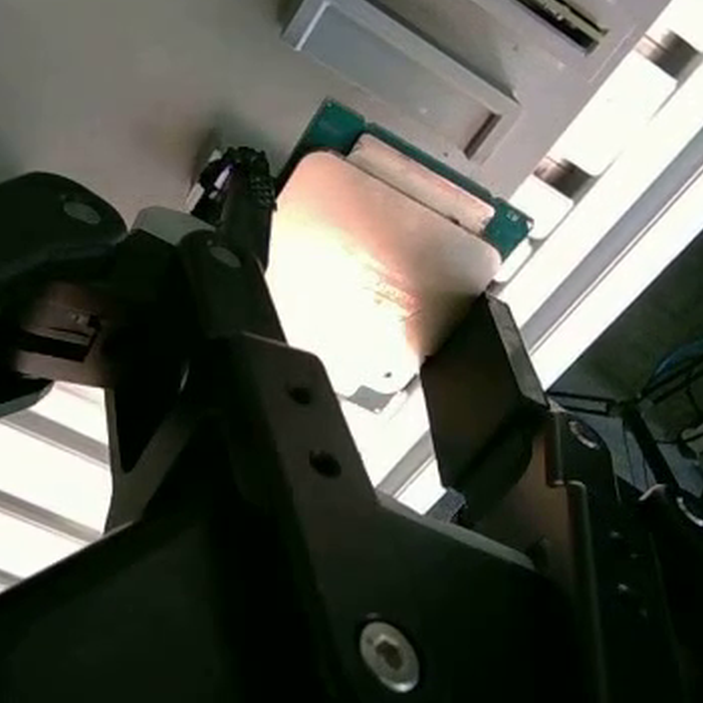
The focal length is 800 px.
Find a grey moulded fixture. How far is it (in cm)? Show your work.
Location: (338, 27)
Edges: (298, 2), (502, 134)
Size in the image = sqrt((502 - 298)^2 + (134 - 2)^2) = 243 px
True size ≈ 5.7 cm
Depth = focal length * true size / size in the image = 800 * 5.7 / 243 = 18.8 cm
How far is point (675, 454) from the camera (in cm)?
128.0
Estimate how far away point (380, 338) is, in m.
0.157
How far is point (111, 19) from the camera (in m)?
0.189
